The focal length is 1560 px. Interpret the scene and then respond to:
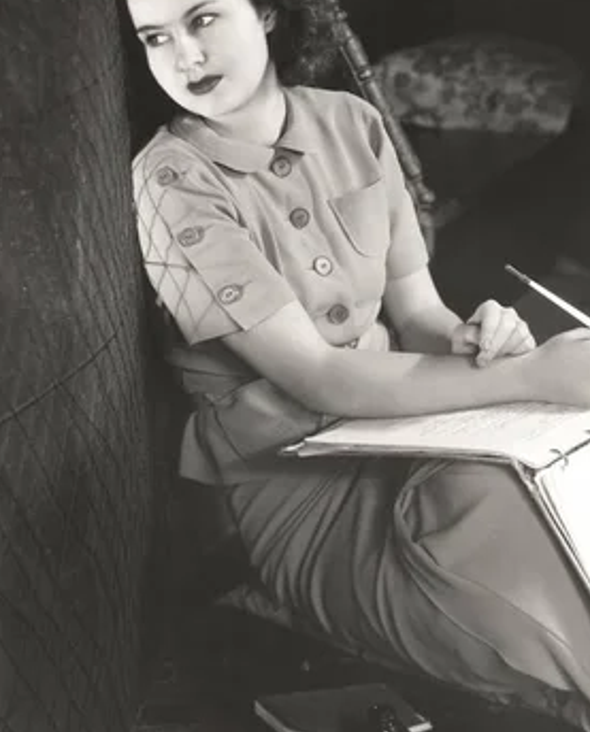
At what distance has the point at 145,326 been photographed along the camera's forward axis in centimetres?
188

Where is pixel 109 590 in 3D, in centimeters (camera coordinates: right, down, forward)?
(-21, 25, 176)

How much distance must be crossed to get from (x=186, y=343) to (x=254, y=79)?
331 mm

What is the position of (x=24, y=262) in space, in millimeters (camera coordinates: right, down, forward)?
(-265, -101, 1525)

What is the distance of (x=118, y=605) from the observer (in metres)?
1.79

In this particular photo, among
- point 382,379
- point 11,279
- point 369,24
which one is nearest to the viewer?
point 11,279

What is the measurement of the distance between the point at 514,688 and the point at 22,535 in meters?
0.63

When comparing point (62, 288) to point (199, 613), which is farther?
point (199, 613)

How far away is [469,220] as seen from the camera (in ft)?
9.40

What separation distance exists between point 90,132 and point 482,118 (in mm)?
1750

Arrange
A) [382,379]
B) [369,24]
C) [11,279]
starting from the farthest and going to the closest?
[369,24] > [382,379] > [11,279]

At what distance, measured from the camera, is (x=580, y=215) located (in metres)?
3.49

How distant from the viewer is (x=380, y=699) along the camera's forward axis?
6.23ft

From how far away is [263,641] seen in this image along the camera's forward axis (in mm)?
2046

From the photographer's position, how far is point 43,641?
1.61 meters

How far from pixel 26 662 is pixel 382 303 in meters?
0.71

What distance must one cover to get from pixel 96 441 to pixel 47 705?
0.28 m

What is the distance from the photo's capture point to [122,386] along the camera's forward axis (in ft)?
5.78

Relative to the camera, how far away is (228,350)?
1887 millimetres

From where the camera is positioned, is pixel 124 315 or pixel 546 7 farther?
pixel 546 7

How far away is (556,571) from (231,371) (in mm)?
466

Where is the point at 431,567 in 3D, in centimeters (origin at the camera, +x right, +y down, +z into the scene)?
(15, 23, 177)

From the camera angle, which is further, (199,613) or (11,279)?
(199,613)
